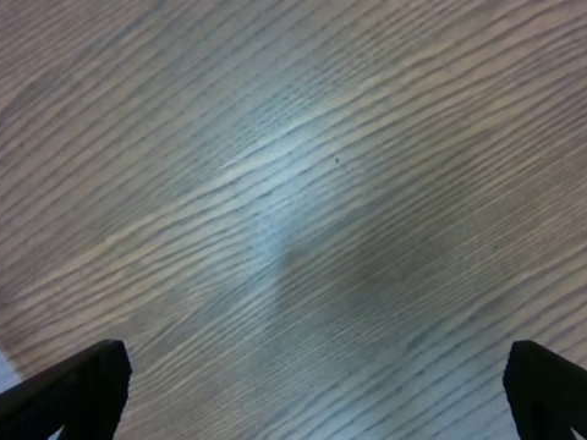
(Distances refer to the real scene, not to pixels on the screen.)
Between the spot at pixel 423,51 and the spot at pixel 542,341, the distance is 20.9 cm.
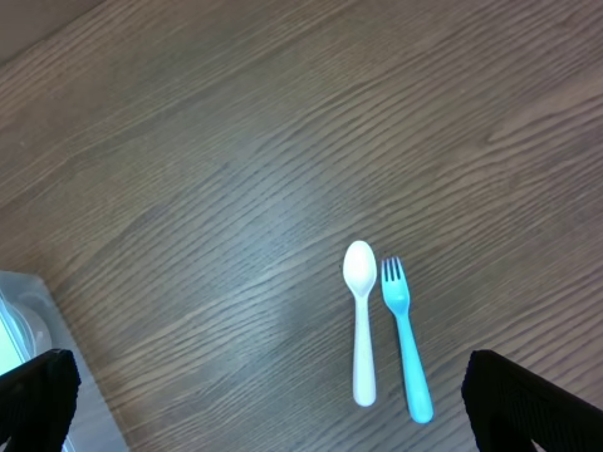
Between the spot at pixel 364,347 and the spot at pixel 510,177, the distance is 22.7 cm.
